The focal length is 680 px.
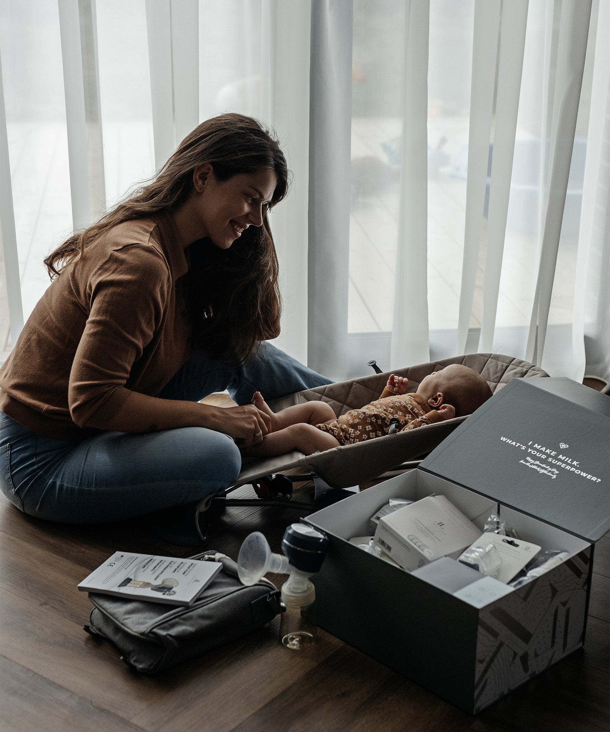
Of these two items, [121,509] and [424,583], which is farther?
[121,509]

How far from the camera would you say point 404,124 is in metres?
2.65

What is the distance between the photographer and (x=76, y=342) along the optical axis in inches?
61.4

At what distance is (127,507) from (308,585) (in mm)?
529

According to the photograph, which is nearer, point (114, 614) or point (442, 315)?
point (114, 614)

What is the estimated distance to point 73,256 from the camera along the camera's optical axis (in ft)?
5.34

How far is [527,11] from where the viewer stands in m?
2.64

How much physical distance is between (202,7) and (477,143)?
46.1 inches

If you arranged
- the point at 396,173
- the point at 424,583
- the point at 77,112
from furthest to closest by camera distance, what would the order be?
the point at 396,173, the point at 77,112, the point at 424,583

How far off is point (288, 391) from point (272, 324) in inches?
10.2

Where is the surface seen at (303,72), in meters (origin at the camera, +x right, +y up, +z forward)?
(-0.01, 1.05, 2.44)

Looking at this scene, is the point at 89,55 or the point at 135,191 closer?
the point at 135,191

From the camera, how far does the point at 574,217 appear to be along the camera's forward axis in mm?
3031

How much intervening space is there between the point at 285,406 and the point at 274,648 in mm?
905

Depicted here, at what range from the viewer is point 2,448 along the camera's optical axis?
1.63m

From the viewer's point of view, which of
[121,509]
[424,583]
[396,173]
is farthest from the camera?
[396,173]

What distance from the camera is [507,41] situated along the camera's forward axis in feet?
8.73

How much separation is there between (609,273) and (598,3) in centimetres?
112

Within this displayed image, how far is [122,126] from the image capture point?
7.71 feet

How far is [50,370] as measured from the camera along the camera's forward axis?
1.57 metres

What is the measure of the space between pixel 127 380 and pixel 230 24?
4.72 ft

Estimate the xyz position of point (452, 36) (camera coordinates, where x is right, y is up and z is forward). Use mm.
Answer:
(579, 1295, 2672)

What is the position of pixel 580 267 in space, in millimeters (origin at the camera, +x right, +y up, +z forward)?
(1228, 441, 3037)
